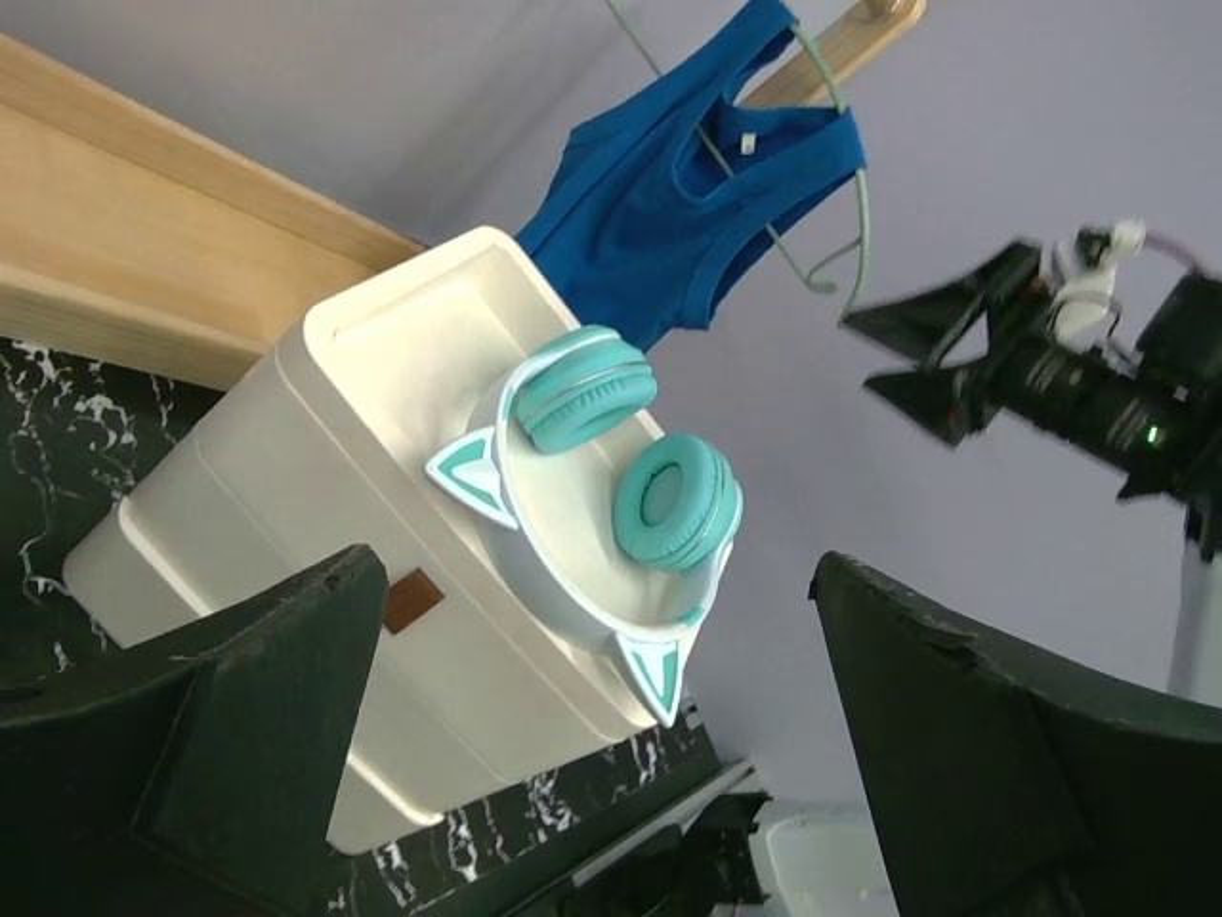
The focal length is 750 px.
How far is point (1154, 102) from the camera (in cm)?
75.4
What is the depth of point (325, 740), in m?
0.116
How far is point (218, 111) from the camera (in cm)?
69.7
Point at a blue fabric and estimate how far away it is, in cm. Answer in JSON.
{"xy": [642, 234], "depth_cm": 69.5}
